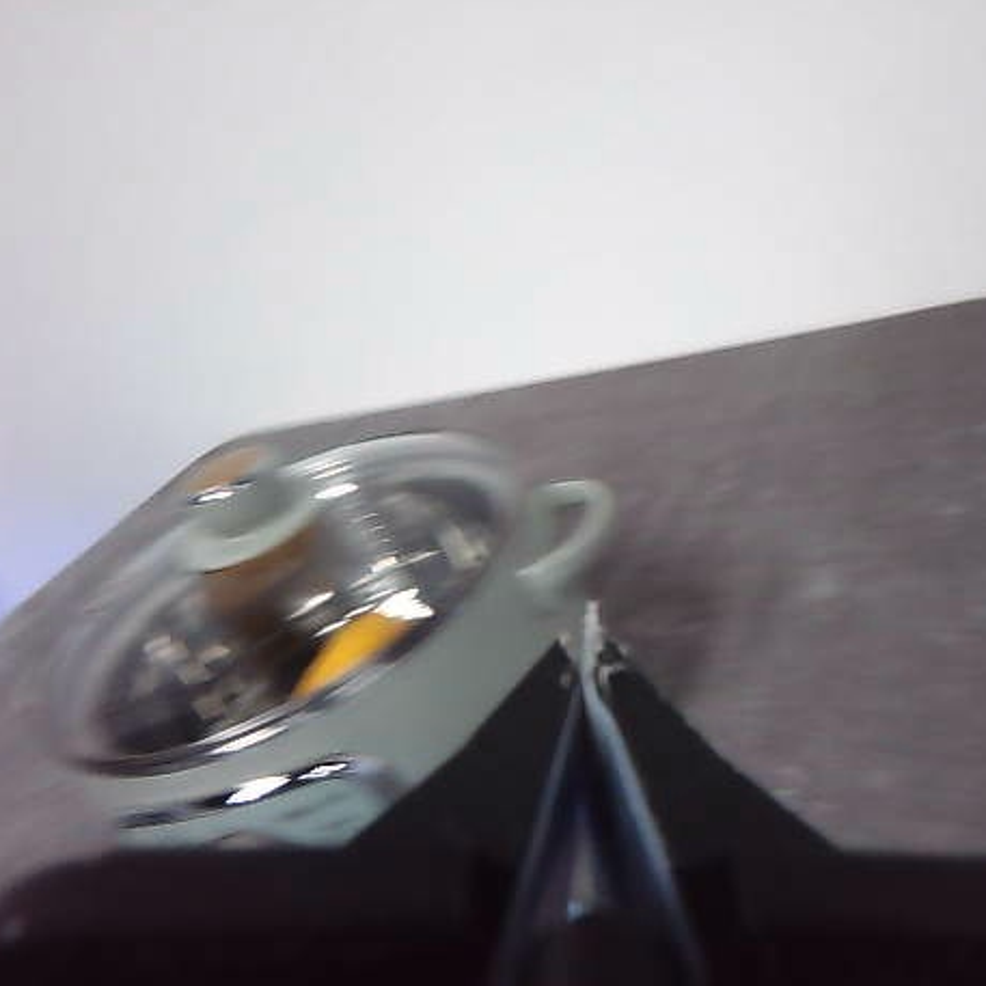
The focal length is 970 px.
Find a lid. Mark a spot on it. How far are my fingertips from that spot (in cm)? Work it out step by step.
Where the fingertips would meet: at (584, 661), depth ≈ 13.4 cm
Lid: at (296, 574), depth ≈ 54.3 cm
Ahead = object depth - fingertip depth = 54.3 - 13.4 = 40.9 cm
Right of the fingertips ≈ -16.1 cm
Down from the fingertips ≈ 3.1 cm
Distance = sqrt(ahead^2 + right^2 + down^2) = sqrt(40.9^2 + (-16.1)^2 + 3.1^2) = 44.1 cm
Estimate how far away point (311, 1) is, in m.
0.802
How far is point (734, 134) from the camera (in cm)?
75.3
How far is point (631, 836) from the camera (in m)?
0.088
